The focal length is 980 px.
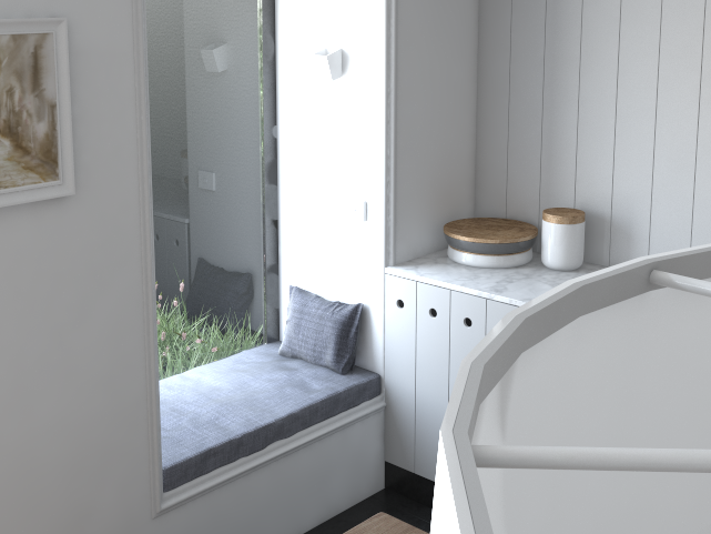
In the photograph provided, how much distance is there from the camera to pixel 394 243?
12.1ft

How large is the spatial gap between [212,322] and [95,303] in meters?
1.16

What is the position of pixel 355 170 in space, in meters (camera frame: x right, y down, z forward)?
(0.00, -0.37, 3.70)

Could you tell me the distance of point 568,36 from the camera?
360 centimetres

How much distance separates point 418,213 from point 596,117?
2.47ft

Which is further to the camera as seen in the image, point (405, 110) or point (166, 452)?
point (405, 110)

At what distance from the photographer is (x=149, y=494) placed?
120 inches

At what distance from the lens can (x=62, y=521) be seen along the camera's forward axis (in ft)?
9.28

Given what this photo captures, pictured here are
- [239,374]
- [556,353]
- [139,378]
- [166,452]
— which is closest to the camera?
[556,353]

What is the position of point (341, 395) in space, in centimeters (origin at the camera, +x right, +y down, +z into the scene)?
(-5, 47, 366)

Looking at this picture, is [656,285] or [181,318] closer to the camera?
[656,285]

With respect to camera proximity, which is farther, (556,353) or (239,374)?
(239,374)

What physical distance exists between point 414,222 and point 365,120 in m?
0.45

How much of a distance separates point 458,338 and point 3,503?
160 centimetres

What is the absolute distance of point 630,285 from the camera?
1.09 feet

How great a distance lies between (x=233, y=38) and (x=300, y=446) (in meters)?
1.54

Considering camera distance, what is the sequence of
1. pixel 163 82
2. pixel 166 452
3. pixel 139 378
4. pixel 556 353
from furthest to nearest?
pixel 163 82 > pixel 166 452 > pixel 139 378 > pixel 556 353

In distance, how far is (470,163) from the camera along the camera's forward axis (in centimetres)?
399

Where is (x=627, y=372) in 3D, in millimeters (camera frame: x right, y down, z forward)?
(95, 36, 352)

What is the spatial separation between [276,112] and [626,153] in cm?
137

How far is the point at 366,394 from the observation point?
377cm

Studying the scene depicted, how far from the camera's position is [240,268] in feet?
13.0

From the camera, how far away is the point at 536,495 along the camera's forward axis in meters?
0.33
